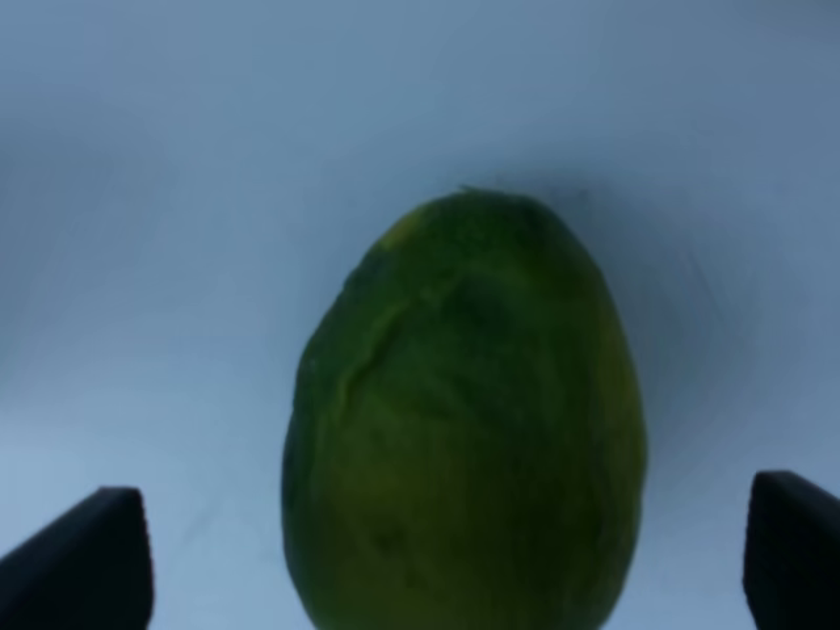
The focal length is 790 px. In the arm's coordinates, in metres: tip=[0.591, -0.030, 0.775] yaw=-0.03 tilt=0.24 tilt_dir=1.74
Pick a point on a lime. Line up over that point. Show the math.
Lime: pixel (465, 421)
Where the gripper would land: (448, 523)
Error right in the picture ≈ 0.003 m
Error up in the picture ≈ 0.015 m
Picture right, in the arm's axes = (cos(yaw), sin(yaw)) = (cos(-0.03), sin(-0.03)) = (1.000, -0.030)
Picture up, in the arm's axes = (-sin(yaw), cos(yaw)) = (0.030, 1.000)
Move = error right × picture right + error up × picture up = 0.003 × (1.000, -0.030) + 0.015 × (0.030, 1.000) = (0.003, 0.015) m
Goal = tip + move = (0.591, -0.030) + (0.003, 0.015) = (0.594, -0.015) m
Length of the move = √(0.003² + 0.015²) = 0.015 m
Lined up before the move (within 0.02 m)? 0.015 < 0.02, so yes
